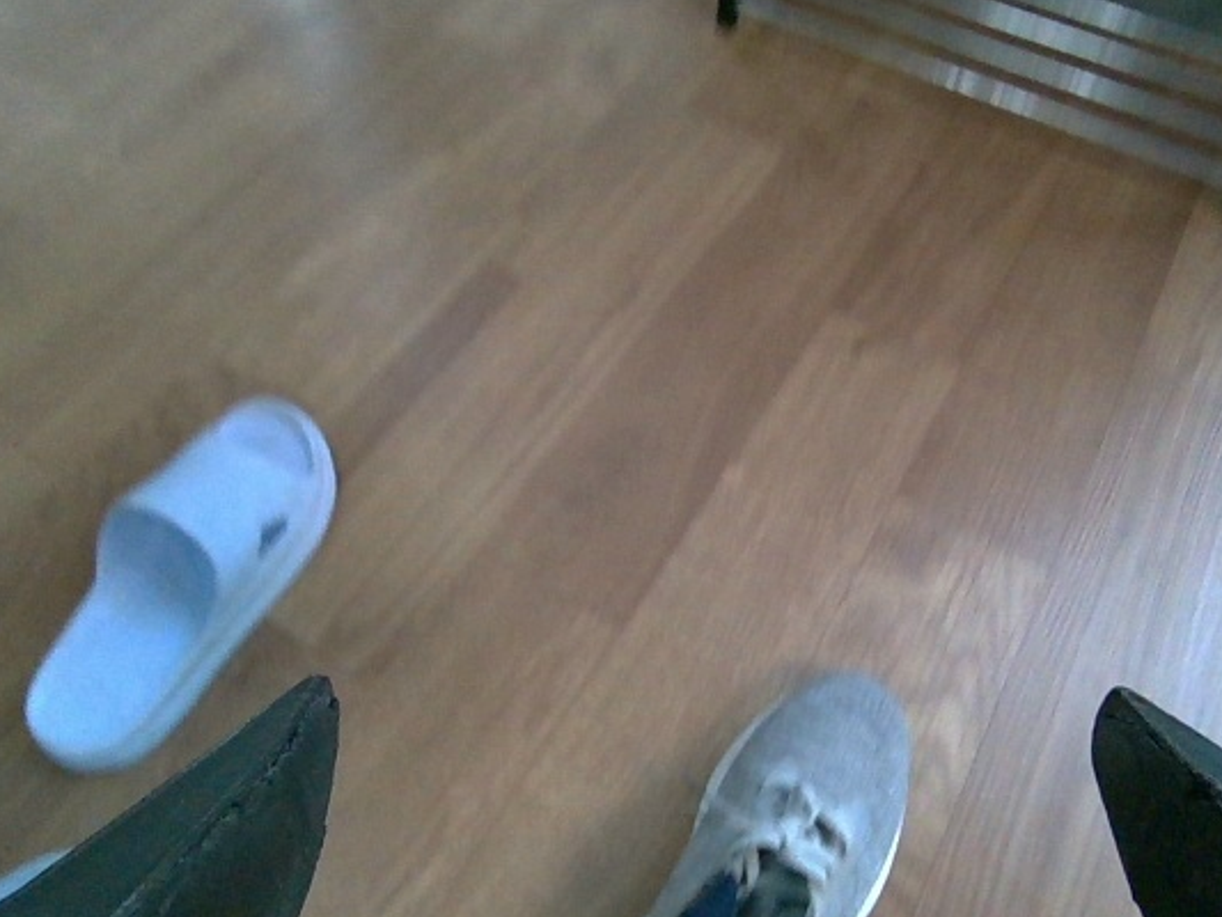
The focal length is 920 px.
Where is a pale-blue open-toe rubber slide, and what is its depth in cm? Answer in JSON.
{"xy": [207, 542], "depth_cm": 49.9}
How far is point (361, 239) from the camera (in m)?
0.72
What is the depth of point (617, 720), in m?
0.52
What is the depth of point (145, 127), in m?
0.80
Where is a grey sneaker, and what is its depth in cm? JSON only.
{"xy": [776, 879], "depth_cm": 39.5}
